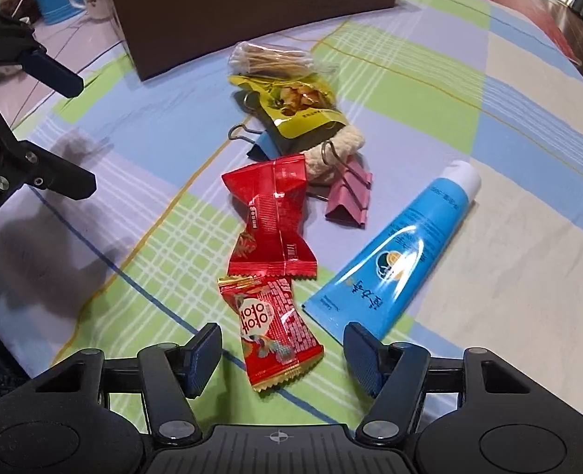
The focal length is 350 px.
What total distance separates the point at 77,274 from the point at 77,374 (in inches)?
6.24

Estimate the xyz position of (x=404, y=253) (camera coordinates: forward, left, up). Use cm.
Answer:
(18.9, -6.4, -0.9)

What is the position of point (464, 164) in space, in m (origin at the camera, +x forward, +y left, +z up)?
(0.206, -0.114, 0.048)

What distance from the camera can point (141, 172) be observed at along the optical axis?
241 mm

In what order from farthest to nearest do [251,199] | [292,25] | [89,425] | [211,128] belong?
[292,25], [211,128], [251,199], [89,425]

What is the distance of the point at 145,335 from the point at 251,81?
0.204 metres

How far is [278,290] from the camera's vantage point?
0.602ft

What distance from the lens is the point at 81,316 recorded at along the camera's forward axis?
0.612 ft

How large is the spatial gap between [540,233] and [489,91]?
0.547ft

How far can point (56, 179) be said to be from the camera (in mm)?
142

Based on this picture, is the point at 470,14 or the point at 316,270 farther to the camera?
the point at 470,14

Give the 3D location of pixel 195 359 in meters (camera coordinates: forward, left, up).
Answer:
(0.095, 0.028, -0.036)

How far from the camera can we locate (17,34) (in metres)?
0.146

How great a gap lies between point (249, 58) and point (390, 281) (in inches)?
8.45

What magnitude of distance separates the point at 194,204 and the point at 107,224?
66mm

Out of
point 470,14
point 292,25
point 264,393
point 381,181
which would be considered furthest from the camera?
point 470,14

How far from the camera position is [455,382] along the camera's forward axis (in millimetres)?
79

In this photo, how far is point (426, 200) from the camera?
0.655 feet

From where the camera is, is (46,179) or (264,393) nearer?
(46,179)

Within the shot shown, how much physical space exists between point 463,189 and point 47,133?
366 millimetres

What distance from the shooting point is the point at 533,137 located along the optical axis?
259 mm

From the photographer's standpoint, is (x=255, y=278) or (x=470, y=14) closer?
(x=255, y=278)

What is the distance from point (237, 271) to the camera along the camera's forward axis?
0.658 feet
